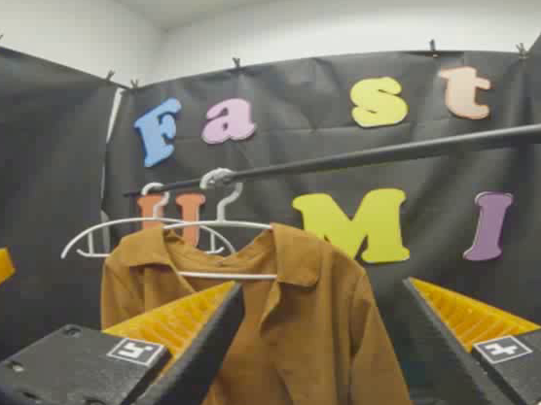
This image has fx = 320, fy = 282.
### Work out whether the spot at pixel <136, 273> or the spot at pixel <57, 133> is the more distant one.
the spot at pixel <57, 133>

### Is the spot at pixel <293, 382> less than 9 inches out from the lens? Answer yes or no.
no

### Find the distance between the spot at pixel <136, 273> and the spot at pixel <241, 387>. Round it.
10 inches

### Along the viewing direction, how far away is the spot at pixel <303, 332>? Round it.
16 inches

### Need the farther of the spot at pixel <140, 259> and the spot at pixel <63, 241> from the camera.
the spot at pixel <63, 241>

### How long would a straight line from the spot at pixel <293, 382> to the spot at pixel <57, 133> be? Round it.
55 inches

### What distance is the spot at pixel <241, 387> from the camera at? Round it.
16 inches

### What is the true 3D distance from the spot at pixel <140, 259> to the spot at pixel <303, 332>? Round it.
10 inches

